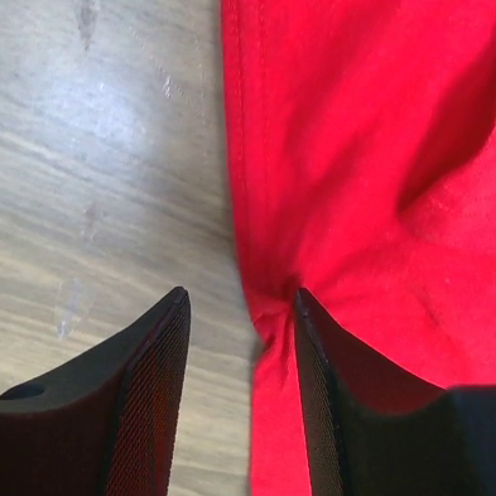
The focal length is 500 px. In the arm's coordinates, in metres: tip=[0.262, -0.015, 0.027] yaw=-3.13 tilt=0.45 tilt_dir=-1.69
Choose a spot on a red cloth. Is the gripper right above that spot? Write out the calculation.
Red cloth: at (442, 91)
Where the gripper would land: (237, 276)
Error right in the image ≈ 0.060 m
Error up in the image ≈ 0.058 m
Image right, in the arm's axes = (cos(yaw), sin(yaw)) = (cos(-3.13), sin(-3.13)) = (-1.000, -0.012)
Image up, in the arm's axes = (-sin(yaw), cos(yaw)) = (0.012, -1.000)
Move = error right × image right + error up × image up = 0.060 × (-1.000, -0.012) + 0.058 × (0.012, -1.000) = (-0.059, -0.059) m
New position = tip + move = (0.262, -0.015) + (-0.059, -0.059) = (0.203, -0.074) m
Distance to move = √((-0.059)² + (-0.059)²) = 0.083 m
Lined up (within 0.02 m)? 0.083 ≥ 0.02, so no
